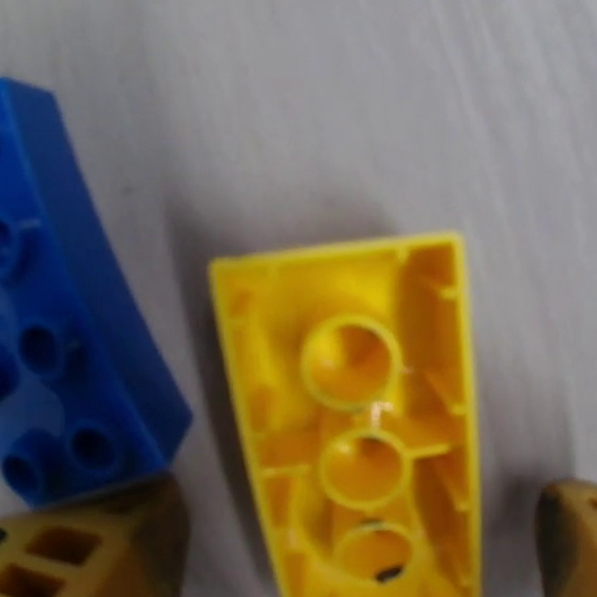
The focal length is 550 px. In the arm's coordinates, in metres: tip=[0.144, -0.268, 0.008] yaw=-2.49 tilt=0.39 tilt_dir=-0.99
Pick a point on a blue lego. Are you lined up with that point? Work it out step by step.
Blue lego: pixel (60, 375)
Going straight down, the gripper lands at: (360, 517)
Offset right in the image ≈ -0.044 m
Offset up in the image ≈ 0.033 m
Image right, in the arm's axes = (cos(yaw), sin(yaw)) = (cos(-2.49), sin(-2.49)) = (-0.795, -0.606)
Image up, in the arm's axes = (-sin(yaw), cos(yaw)) = (0.606, -0.795)
Move = offset right × image right + offset up × image up = -0.044 × (-0.795, -0.606) + 0.033 × (0.606, -0.795) = (0.055, 0.000) m
New position = tip + move = (0.144, -0.268) + (0.055, 0.000) = (0.199, -0.268) m
Length of the move = √(0.055² + 0.000²) = 0.055 m
Lined up (within 0.02 m)? 0.055 ≥ 0.02, so no
